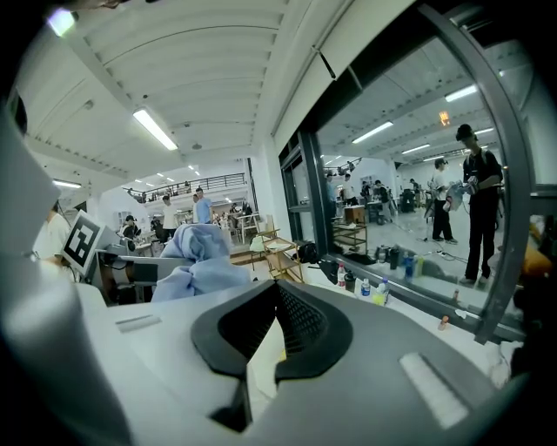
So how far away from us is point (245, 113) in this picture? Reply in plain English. The camera sees point (245, 113) at a depth of 192 centimeters.
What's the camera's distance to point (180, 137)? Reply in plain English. The scene depth at point (180, 137) is 202 centimeters.
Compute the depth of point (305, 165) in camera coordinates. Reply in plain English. In this image, the depth of point (305, 165) is roughly 151 centimeters.
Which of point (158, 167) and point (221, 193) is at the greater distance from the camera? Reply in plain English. Of the two, point (158, 167) and point (221, 193), the farther is point (221, 193).
